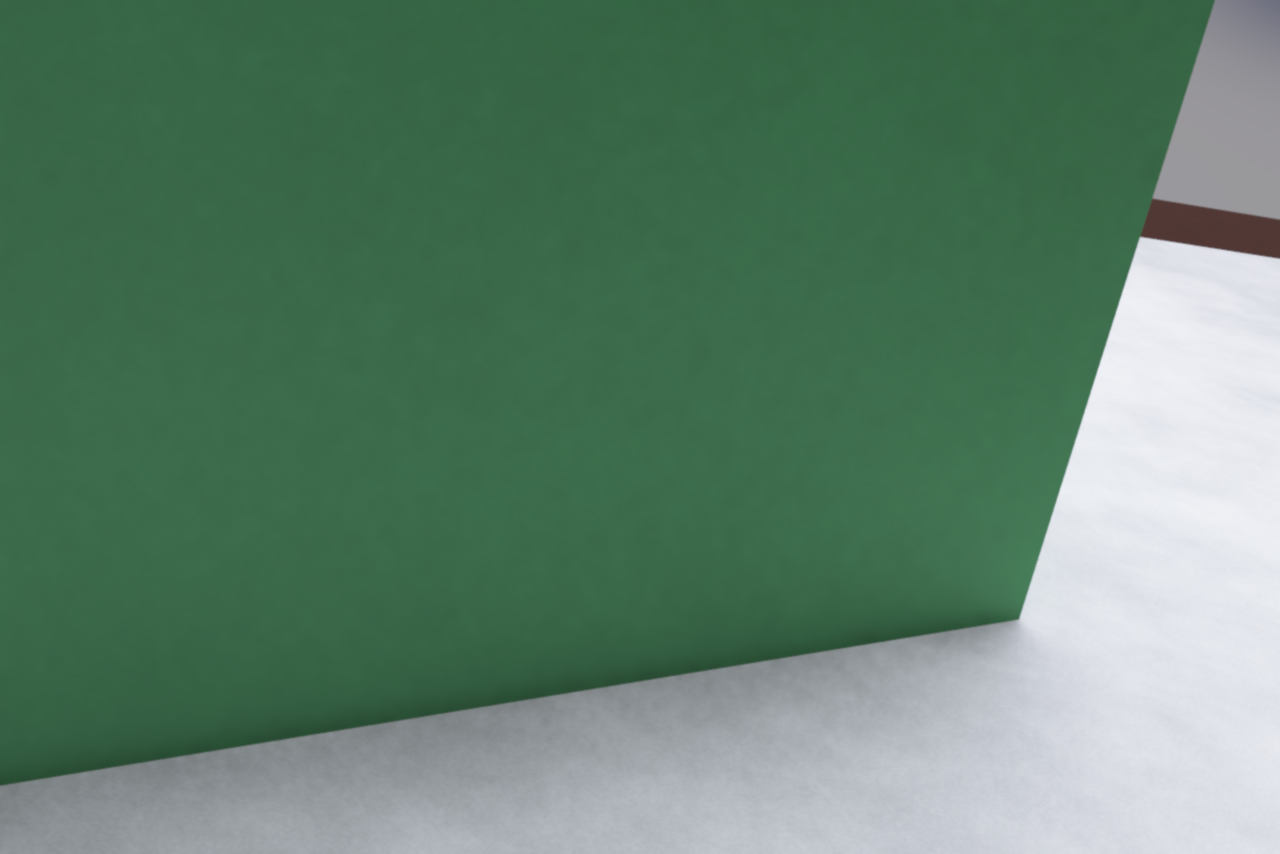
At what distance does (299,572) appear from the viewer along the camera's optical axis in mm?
344

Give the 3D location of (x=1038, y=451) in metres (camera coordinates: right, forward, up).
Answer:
(0.098, 0.464, -0.006)

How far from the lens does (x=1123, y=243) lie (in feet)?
1.478

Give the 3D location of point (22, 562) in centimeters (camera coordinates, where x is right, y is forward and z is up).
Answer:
(-10.2, 31.0, -2.2)

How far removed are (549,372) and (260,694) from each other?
0.081 meters

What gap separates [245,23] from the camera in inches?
11.61

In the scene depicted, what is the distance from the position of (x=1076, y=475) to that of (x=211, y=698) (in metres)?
0.346

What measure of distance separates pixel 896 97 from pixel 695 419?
7.8 cm

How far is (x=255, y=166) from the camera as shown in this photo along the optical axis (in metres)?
0.306

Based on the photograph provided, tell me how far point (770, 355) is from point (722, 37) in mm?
73

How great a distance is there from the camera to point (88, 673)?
0.326 meters

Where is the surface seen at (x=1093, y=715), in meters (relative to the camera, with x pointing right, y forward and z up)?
(0.107, 0.445, -0.068)

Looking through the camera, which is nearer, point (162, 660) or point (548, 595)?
point (162, 660)

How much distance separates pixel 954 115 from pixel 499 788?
6.65 inches

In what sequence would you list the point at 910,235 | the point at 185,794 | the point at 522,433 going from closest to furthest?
the point at 185,794
the point at 522,433
the point at 910,235

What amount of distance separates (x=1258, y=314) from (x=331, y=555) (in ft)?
2.146

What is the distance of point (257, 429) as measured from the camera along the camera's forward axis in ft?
1.072

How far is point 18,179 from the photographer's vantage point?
0.283 metres

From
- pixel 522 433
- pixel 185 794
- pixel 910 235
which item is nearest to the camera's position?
pixel 185 794

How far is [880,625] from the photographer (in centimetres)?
45.5

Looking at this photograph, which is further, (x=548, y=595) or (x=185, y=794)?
(x=548, y=595)

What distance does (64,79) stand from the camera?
11.08 inches

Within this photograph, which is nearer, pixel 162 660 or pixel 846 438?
pixel 162 660
